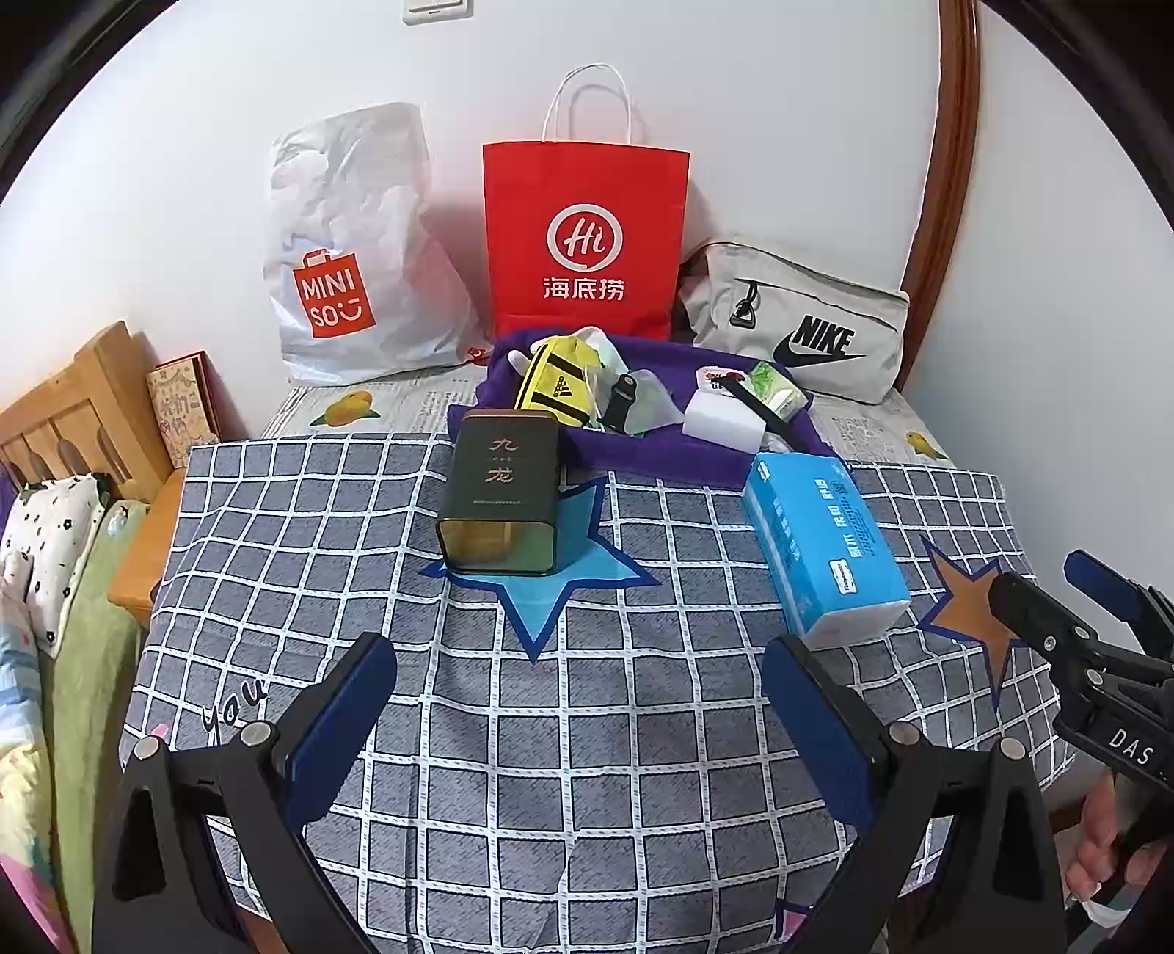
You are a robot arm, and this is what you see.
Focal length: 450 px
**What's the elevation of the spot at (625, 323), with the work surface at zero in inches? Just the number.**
1.9

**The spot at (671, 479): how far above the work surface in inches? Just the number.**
0.0

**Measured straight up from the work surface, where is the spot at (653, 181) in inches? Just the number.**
9.2

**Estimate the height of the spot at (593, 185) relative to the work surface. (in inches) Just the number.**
8.7

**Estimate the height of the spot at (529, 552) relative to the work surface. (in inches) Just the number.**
0.9

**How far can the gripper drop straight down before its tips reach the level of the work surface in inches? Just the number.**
6.0

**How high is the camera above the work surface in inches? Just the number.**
10.6

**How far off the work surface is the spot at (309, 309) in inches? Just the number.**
4.5

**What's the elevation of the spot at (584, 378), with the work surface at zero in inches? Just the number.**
1.6

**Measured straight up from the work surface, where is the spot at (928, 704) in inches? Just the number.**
0.6

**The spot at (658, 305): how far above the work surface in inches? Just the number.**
3.0

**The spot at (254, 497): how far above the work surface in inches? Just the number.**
0.0

